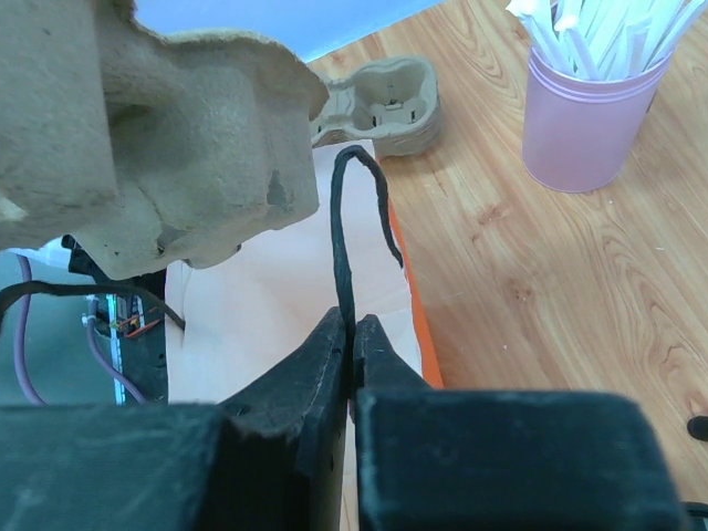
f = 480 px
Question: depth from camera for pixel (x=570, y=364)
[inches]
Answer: Estimated at 16.5 in.

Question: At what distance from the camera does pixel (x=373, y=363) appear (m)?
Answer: I'd estimate 0.099 m.

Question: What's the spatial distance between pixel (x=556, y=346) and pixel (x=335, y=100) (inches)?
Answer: It's about 13.3 in.

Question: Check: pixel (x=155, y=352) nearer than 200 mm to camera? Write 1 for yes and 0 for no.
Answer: 0

